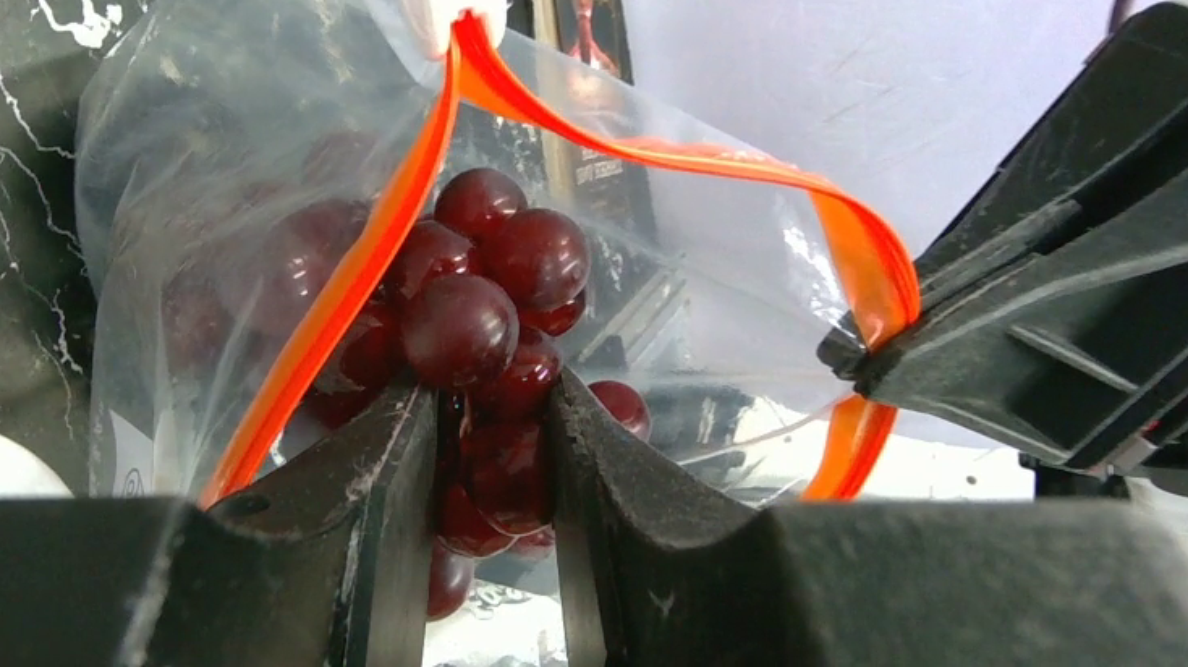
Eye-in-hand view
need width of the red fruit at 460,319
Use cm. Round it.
about 2 cm

